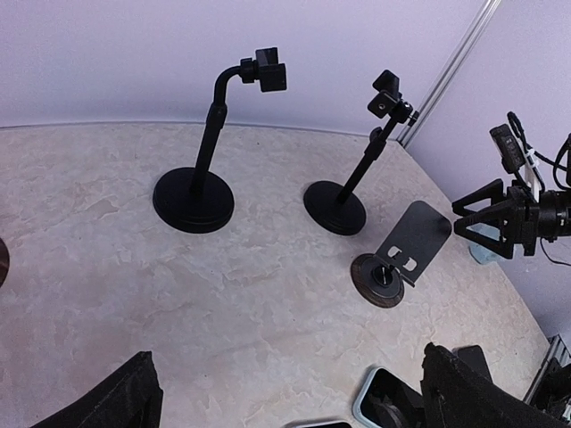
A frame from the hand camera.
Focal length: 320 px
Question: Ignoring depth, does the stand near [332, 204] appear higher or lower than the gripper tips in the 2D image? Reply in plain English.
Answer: The stand near [332, 204] is higher in the 2D image.

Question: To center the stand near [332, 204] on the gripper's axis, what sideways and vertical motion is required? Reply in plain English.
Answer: Go 8cm right and 12cm down.

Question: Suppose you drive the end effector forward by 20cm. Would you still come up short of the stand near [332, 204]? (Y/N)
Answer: Y

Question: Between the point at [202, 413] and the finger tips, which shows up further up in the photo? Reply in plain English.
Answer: In the photo, the finger tips appear further up.

